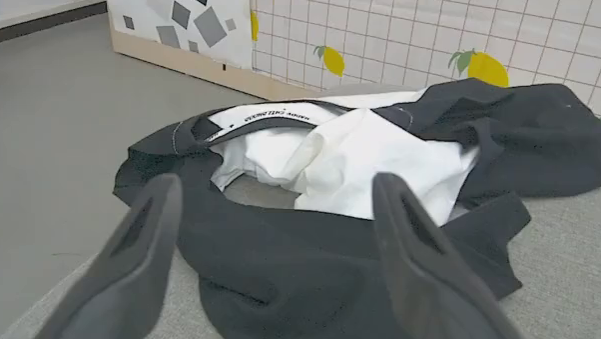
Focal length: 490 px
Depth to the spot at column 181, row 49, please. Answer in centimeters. 142.5 cm
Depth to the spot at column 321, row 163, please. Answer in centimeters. 32.5 cm
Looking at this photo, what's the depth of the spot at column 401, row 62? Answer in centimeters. 109.6 cm
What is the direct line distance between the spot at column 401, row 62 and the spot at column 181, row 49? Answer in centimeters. 67.4 cm
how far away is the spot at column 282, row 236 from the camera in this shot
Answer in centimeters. 29.6 cm
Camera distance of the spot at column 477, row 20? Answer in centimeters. 97.6 cm
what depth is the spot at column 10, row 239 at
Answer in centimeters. 87.6 cm
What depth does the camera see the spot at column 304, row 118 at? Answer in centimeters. 35.4 cm
